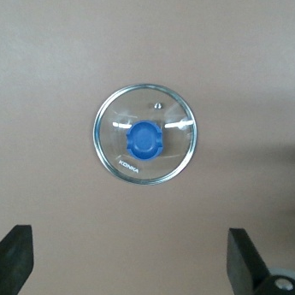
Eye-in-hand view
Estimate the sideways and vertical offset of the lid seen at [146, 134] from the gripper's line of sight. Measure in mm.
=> You point straight at the lid seen at [146, 134] after moving 2mm right and 13mm up.
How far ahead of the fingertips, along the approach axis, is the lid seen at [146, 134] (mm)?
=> For the fingertips to be even with the lid seen at [146, 134], the arm must advance 342mm.
